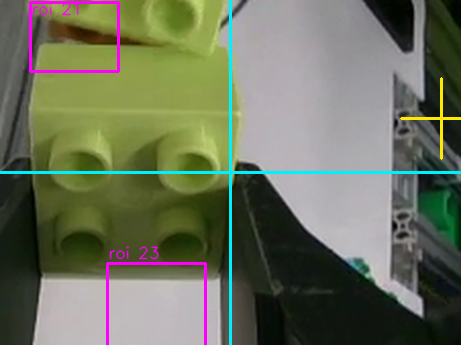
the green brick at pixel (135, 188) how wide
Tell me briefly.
Approximately 3.2 cm.
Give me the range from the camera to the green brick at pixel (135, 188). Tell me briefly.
12.7 cm from the camera.
